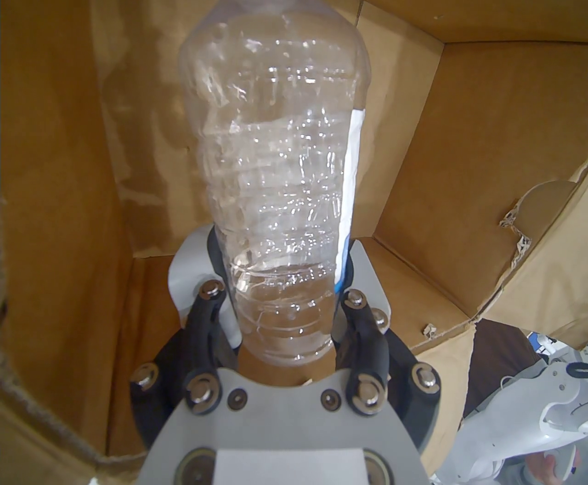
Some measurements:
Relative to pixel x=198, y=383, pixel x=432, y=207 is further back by 17 cm.
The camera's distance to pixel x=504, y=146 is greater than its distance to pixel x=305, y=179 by 9 cm.
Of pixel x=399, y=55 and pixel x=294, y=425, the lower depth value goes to pixel x=294, y=425.
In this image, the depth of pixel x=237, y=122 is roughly 7 cm.
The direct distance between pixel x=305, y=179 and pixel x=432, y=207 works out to 21 cm.
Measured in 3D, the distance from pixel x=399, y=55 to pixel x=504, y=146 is 12 cm.
